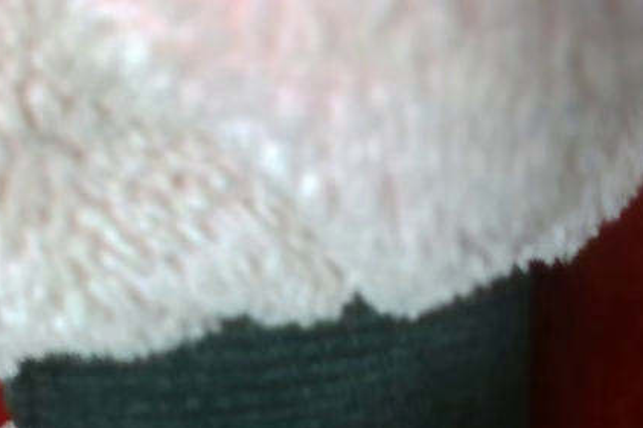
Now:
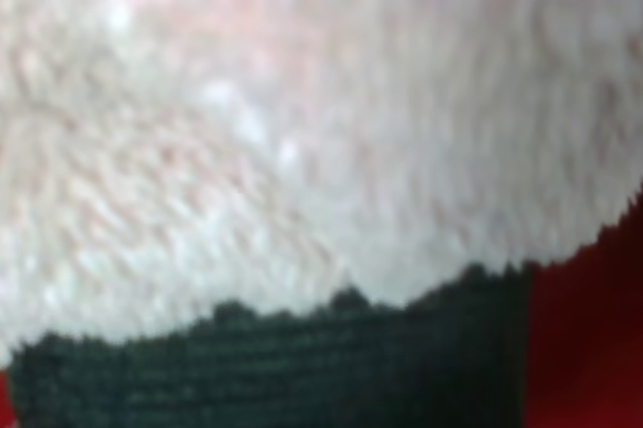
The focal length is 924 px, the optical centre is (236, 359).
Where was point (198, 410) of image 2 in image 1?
moved
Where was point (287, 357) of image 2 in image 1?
moved
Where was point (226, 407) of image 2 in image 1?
moved
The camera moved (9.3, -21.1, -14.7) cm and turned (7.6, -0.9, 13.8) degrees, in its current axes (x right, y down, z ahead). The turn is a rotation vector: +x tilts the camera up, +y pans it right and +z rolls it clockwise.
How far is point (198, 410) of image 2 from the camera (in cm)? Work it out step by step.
Match in image 1: it moved, so can't triangulate
Depth by eye ~ 7.5 cm
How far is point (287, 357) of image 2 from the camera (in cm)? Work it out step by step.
Match in image 1: it moved, so can't triangulate
Depth by eye ~ 7.3 cm
